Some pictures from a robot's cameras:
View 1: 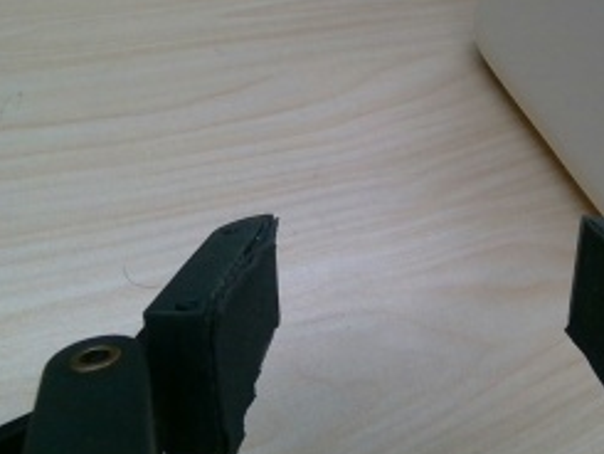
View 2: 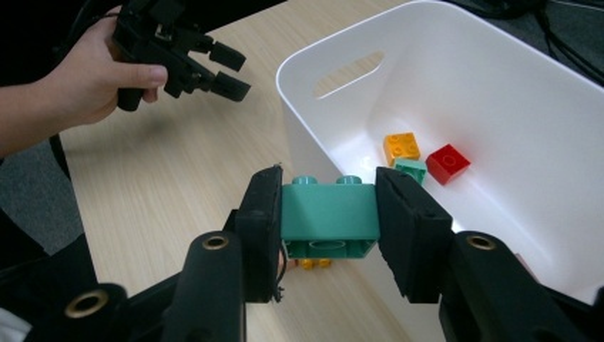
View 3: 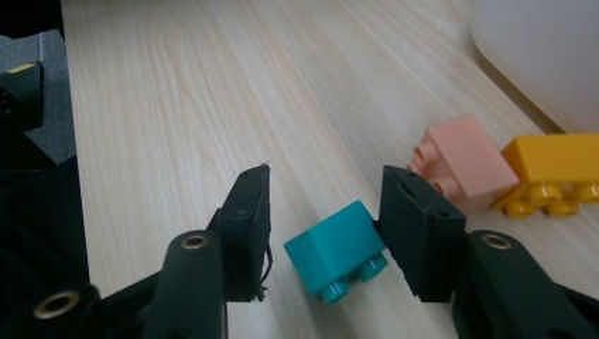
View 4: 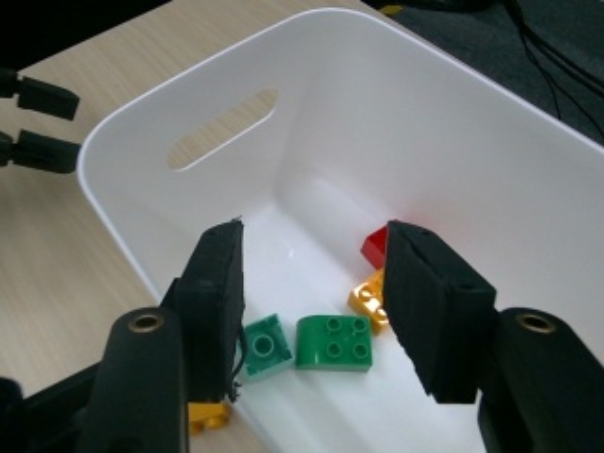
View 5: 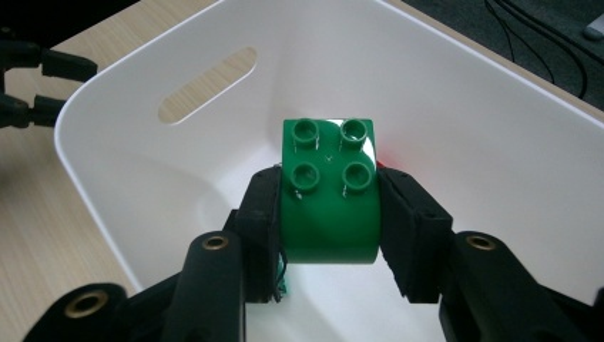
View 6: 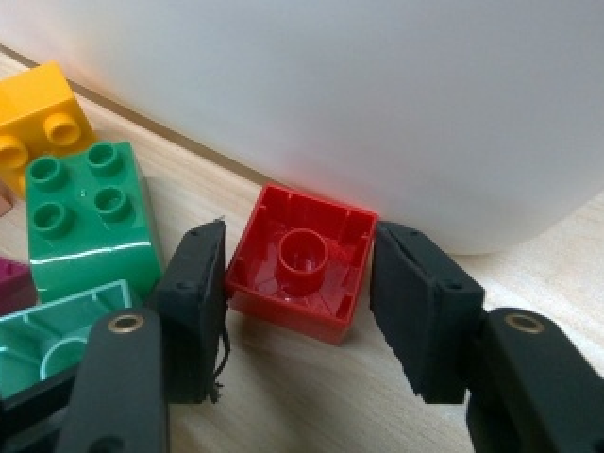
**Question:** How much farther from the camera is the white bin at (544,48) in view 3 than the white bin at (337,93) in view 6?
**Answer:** 1.6in.

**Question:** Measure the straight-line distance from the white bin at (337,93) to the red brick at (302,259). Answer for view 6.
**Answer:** 1.5in.

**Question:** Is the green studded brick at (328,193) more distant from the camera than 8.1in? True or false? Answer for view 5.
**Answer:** False.

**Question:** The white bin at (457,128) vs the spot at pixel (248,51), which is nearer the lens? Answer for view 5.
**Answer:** The white bin at (457,128).

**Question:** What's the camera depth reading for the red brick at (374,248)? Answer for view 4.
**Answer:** 11.6in.

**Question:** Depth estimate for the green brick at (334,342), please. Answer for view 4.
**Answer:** 10.1in.

